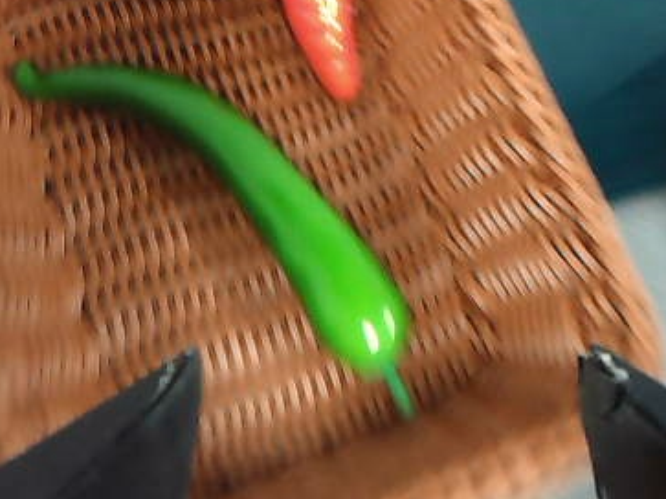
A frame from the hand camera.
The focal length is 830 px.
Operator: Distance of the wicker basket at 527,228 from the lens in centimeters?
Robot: 28.0
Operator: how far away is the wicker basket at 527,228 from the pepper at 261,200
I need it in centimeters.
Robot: 9.1
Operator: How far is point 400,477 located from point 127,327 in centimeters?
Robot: 10.6
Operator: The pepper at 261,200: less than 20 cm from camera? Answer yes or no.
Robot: No.
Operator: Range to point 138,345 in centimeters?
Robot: 28.7
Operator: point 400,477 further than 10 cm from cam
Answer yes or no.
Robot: Yes.
